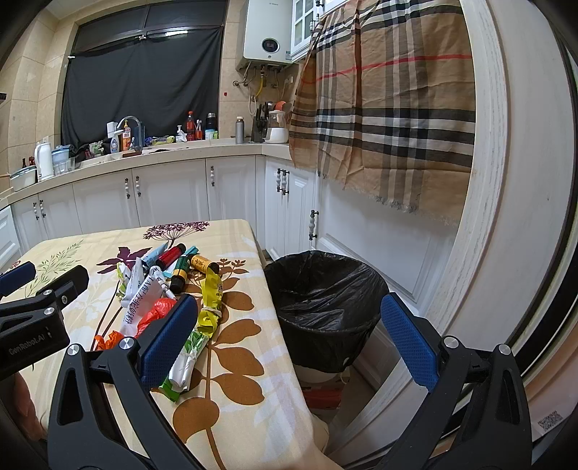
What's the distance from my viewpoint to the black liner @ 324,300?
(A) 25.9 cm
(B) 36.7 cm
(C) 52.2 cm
(C) 52.2 cm
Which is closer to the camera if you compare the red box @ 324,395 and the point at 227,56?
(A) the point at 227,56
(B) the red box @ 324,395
(B) the red box @ 324,395
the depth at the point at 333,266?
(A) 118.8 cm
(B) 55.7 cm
(B) 55.7 cm
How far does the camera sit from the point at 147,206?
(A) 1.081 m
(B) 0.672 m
(A) 1.081 m
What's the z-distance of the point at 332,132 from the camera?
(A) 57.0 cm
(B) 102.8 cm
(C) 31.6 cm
(A) 57.0 cm
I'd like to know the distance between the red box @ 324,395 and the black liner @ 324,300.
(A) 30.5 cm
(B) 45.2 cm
(A) 30.5 cm
